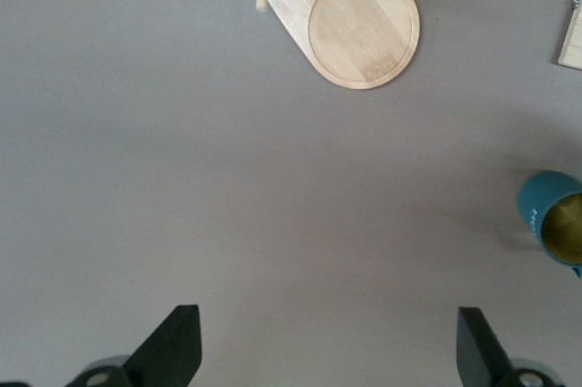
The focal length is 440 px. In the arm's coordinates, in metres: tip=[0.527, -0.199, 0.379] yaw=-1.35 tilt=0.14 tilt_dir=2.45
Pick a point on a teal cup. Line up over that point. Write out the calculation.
Teal cup: pixel (575, 223)
Going straight down, the gripper lands at: (381, 163)
Offset right in the image ~ 0.228 m
Offset up in the image ~ -0.068 m
Image right, in the arm's axes = (cos(yaw), sin(yaw)) = (cos(-1.35), sin(-1.35)) = (0.219, -0.976)
Image up, in the arm's axes = (-sin(yaw), cos(yaw)) = (0.976, 0.219)
Move = offset right * image right + offset up * image up = 0.228 * (0.219, -0.976) + (-0.068) * (0.976, 0.219) = (-0.016, -0.237) m
New position = tip + move = (0.527, -0.199) + (-0.016, -0.237) = (0.511, -0.436) m
Distance to move = sqrt((-0.016)**2 + (-0.237)**2) = 0.238 m
Lined up to begin with (within 0.02 m)? 0.238 >= 0.02, so no
